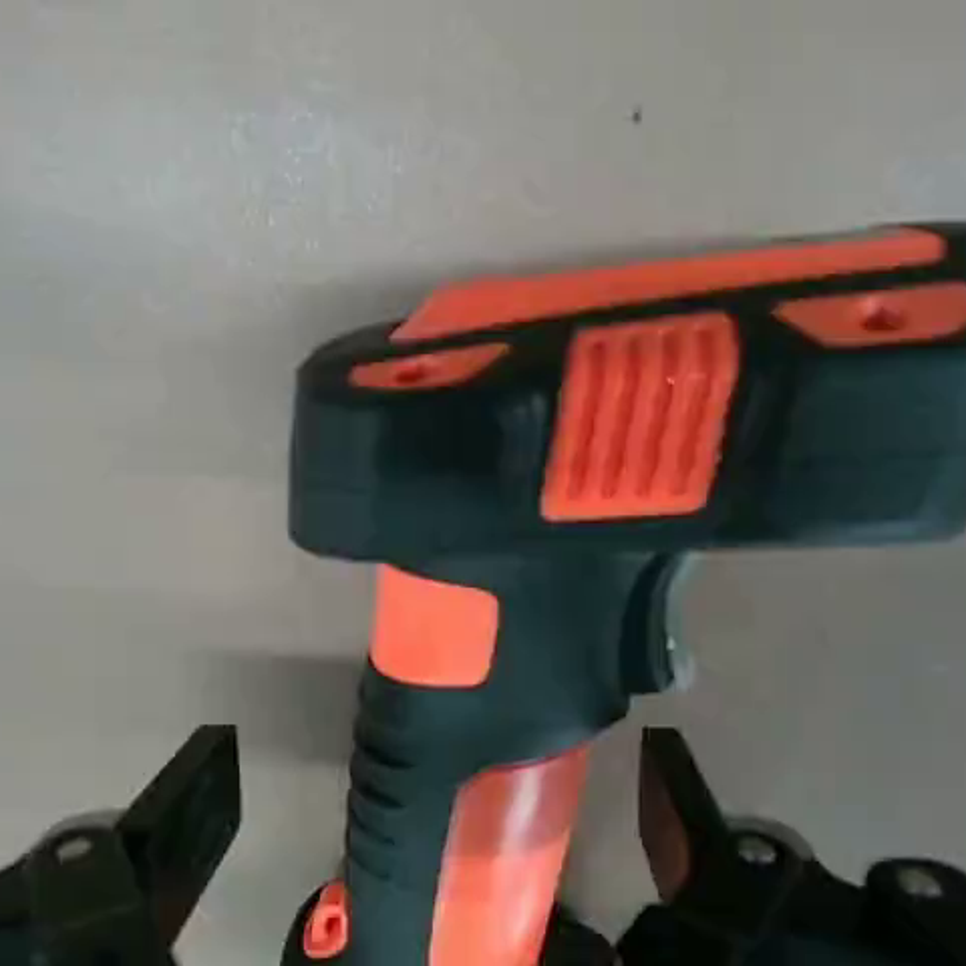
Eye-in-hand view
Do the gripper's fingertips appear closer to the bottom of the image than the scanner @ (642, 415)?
yes
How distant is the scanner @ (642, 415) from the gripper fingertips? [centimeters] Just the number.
9.0
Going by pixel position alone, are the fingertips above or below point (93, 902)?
above
